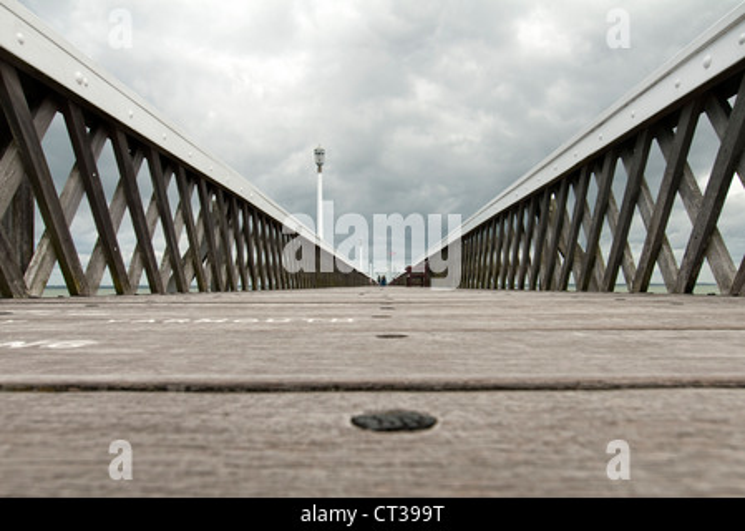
<question>The point at 634,201 farther than the point at 42,259 by (m)? Answer in a sentence.</question>
<answer>With the point at 42,259 set to zero depth, the point at 634,201 sits at 0.84 m.</answer>
<question>The point at 715,103 farther than the point at 2,48 by (m)? Answer in a sentence.</question>
<answer>With the point at 2,48 set to zero depth, the point at 715,103 sits at 0.60 m.</answer>
<question>The weathered wooden plank @ 97,196 is how far from the point at 634,201 (m)? Answer in a sentence.</question>
<answer>The vector from the point at 634,201 to the weathered wooden plank @ 97,196 has a length of 3.00 m.</answer>
<question>How far does the camera sit from the weathered wooden plank @ 97,196 (m)? Answer in a sentence.</question>
<answer>The camera sees the weathered wooden plank @ 97,196 at a depth of 3.65 m.</answer>
